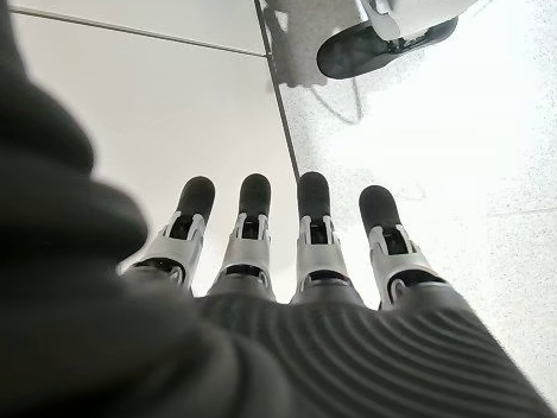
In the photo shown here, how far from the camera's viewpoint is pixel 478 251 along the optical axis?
0.624 m

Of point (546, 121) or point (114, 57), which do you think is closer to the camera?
point (114, 57)

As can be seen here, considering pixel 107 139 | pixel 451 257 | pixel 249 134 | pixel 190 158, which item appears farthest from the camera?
pixel 451 257

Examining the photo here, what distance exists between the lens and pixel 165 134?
11.33 inches

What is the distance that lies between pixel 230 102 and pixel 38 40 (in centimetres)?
22.9

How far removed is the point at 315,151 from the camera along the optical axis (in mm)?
657

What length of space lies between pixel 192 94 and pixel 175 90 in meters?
0.030

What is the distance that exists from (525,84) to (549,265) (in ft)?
0.885

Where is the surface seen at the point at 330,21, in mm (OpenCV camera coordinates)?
(83, -297, 572)

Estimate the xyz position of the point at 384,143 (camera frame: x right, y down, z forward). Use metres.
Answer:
(0.173, -0.110, 0.614)

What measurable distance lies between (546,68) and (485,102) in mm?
79

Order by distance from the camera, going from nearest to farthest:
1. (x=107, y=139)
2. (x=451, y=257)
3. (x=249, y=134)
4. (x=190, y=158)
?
1. (x=107, y=139)
2. (x=190, y=158)
3. (x=249, y=134)
4. (x=451, y=257)

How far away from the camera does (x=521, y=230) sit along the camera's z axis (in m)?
0.592

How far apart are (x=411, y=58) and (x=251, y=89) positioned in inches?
10.40

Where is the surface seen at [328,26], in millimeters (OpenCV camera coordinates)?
(79, -291, 576)

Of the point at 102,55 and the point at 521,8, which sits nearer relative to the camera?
the point at 102,55

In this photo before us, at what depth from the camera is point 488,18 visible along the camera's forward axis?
51.2 centimetres

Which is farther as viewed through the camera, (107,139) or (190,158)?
(190,158)

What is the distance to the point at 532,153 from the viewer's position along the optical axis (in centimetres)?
55.0

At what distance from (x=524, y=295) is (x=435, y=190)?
0.207 metres

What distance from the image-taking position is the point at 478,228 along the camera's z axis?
2.008 feet

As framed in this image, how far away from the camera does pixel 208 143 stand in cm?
34.8

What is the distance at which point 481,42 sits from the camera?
0.523 meters
